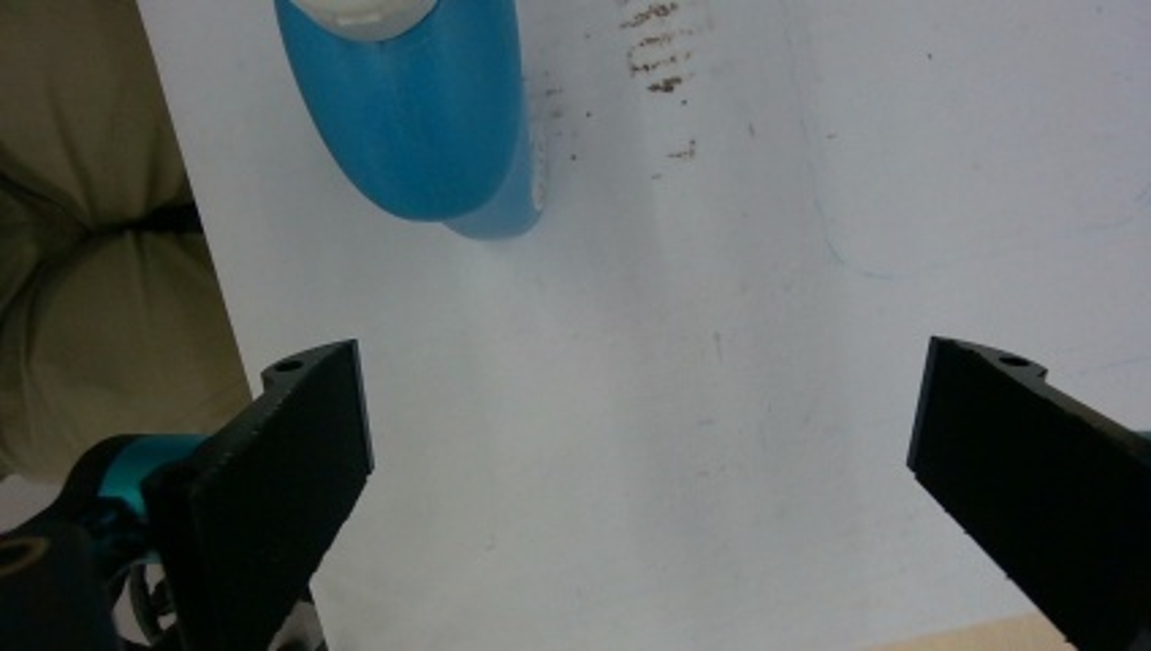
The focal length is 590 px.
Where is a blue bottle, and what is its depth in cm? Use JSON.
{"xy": [405, 66], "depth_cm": 11.5}
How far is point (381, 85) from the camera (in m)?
0.117
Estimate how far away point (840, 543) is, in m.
0.310
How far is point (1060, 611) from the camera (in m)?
0.072
